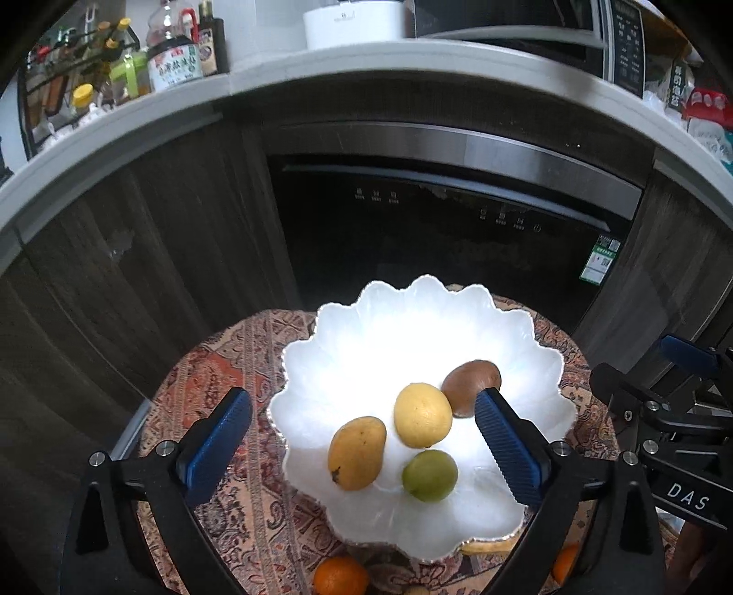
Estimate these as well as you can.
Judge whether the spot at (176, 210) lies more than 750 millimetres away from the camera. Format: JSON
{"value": false}
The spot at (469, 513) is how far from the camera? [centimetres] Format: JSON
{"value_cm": 18.8}
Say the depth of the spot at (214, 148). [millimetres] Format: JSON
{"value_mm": 354}
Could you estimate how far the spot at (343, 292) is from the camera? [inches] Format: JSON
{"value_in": 23.6}
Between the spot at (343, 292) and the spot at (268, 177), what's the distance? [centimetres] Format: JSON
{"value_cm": 28.4}
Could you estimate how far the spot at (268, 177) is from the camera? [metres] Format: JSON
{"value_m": 0.445}
